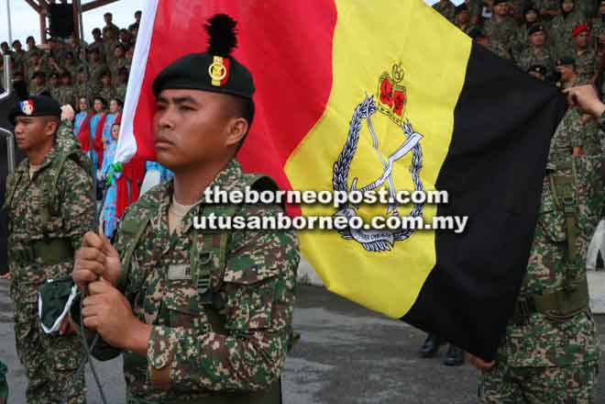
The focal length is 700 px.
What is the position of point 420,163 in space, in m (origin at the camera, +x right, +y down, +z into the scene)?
(0.52, -0.17, 3.06)

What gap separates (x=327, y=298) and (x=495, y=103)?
4.95 metres

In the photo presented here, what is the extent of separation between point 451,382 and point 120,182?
7.52m

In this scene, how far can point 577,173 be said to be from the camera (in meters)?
3.03

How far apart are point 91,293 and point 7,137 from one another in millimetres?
1801

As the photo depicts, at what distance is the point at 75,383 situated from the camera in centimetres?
407

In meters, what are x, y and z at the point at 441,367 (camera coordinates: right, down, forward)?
(1.06, 1.26, 5.35)

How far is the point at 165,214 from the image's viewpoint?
1.97 metres

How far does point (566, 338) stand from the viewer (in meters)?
3.01

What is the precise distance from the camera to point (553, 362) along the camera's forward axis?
298 centimetres

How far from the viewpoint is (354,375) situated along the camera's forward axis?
516 centimetres

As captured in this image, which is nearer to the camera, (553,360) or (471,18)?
(553,360)

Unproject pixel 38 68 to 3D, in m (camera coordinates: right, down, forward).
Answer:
(-7.95, -4.01, 21.02)

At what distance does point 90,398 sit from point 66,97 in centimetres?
1512

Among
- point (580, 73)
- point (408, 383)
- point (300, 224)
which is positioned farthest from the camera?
point (580, 73)

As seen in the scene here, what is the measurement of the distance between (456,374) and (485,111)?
264cm

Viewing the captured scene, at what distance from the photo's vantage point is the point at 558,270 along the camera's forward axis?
9.98 ft

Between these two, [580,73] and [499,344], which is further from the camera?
[580,73]

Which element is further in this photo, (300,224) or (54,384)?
(54,384)

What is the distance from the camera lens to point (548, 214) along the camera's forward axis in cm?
306

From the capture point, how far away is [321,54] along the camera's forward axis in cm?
295

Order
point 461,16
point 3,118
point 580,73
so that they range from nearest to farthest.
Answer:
point 3,118, point 580,73, point 461,16

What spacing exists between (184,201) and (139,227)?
146 millimetres
